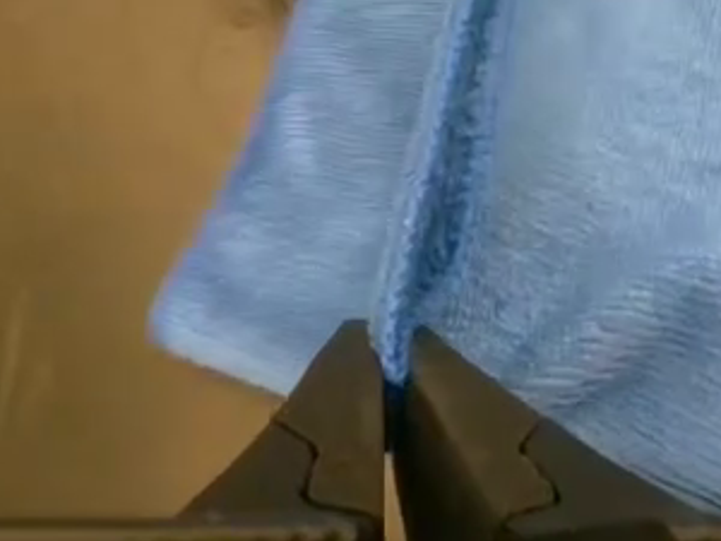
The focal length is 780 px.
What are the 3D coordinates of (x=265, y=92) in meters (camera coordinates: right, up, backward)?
(-0.022, 0.041, -0.174)

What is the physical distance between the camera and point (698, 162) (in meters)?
0.133

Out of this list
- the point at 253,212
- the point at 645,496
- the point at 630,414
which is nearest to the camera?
the point at 645,496

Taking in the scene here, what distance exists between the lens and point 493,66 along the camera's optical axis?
0.143m

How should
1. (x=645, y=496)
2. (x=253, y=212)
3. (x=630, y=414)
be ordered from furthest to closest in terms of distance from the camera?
(x=253, y=212) → (x=630, y=414) → (x=645, y=496)

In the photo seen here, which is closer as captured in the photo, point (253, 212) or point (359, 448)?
point (359, 448)

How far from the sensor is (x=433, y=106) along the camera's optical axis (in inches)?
5.52

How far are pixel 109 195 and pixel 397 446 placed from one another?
4.84 inches

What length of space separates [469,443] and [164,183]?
5.19 inches

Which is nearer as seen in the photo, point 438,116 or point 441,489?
point 441,489

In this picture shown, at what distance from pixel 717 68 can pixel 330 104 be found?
0.073 metres

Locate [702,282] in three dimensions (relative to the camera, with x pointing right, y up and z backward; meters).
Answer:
(0.053, -0.002, -0.125)

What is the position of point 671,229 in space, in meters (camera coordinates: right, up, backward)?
(0.051, 0.007, -0.130)

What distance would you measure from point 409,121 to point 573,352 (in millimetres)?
54

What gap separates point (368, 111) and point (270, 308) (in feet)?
0.145

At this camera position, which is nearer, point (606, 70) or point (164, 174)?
point (606, 70)

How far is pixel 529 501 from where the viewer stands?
0.062 m

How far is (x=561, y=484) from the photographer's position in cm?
6.5

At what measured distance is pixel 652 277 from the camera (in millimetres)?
127

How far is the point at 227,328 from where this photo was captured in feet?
0.503

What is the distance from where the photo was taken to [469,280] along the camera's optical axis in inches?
5.21

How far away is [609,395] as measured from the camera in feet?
0.411
